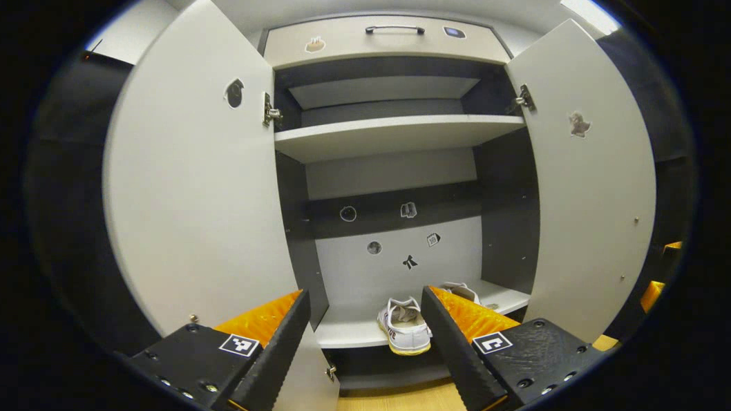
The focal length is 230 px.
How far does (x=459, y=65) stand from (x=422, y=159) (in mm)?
310

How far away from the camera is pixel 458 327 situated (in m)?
0.087

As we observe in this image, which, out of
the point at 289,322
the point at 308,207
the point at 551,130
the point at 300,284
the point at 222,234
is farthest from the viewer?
the point at 308,207

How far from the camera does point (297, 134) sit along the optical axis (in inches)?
12.86

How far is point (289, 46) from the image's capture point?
299 mm

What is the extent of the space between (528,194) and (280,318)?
1.580 feet

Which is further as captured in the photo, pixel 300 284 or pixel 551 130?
pixel 300 284

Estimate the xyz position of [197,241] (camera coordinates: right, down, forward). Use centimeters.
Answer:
(-13.8, 3.6, 14.2)

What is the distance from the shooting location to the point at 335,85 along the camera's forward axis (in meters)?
0.430

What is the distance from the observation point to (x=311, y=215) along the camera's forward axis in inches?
22.43

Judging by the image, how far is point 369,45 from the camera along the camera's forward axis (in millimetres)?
300

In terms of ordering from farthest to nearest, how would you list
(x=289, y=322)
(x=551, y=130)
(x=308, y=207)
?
(x=308, y=207) > (x=551, y=130) > (x=289, y=322)

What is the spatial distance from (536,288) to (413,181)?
44.6 centimetres

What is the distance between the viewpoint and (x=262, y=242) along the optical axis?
0.262 metres

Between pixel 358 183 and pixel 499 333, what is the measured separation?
1.765ft

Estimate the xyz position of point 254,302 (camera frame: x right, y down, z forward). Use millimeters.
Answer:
(-127, 127, 208)

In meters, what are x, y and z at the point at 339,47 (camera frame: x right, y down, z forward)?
(-0.050, -0.323, 0.301)

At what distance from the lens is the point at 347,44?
300 millimetres

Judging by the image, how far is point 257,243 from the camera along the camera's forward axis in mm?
247

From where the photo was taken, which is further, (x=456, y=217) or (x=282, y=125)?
(x=456, y=217)

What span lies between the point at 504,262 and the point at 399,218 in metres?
0.319

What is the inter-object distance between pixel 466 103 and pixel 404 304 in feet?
2.005

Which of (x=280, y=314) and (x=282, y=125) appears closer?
(x=280, y=314)
